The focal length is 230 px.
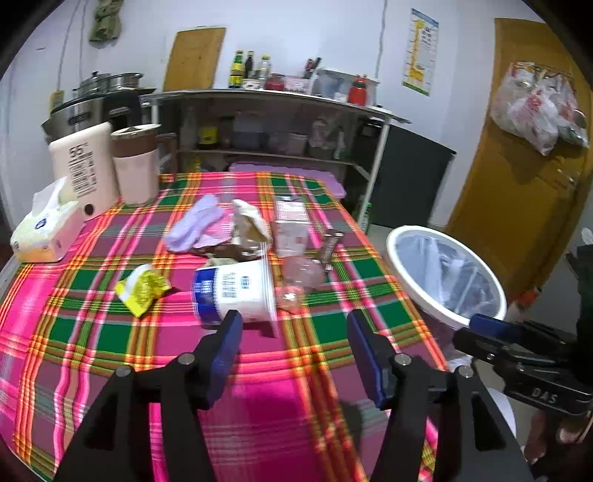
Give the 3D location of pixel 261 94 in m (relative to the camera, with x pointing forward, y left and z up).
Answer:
(0.731, 0.125, 0.631)

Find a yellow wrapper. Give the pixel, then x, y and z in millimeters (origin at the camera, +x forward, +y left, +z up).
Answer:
(140,287), at (175, 141, -30)

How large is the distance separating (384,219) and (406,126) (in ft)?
2.193

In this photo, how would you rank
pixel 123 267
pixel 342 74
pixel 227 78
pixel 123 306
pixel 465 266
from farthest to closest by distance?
pixel 227 78 > pixel 342 74 > pixel 465 266 > pixel 123 267 > pixel 123 306

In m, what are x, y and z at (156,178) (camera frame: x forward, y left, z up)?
(0.338, 0.242, 0.135)

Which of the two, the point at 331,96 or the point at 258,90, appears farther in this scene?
the point at 331,96

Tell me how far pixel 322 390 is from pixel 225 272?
0.389 feet

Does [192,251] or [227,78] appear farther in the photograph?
[227,78]

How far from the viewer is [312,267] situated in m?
0.213

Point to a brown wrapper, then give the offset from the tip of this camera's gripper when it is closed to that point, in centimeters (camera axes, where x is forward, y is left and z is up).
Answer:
(330,245), offset (16.1, -4.9, 4.7)

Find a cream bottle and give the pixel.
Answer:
(86,167)

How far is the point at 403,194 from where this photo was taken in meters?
1.321

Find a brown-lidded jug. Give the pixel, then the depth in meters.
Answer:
(135,163), 0.277 meters

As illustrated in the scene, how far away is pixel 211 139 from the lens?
103.8cm

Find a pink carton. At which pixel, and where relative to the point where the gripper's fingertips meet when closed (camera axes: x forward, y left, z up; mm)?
(290, 226), offset (115, 2, 65)

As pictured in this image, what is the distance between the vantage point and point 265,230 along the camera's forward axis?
0.250 meters

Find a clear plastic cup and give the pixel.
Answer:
[300,276]

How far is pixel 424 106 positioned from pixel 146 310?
1.739 metres

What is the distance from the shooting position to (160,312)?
0.183 metres

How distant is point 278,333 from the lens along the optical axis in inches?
7.52

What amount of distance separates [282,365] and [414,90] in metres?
1.660

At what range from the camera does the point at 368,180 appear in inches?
39.74

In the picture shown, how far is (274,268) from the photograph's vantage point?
25.7 centimetres
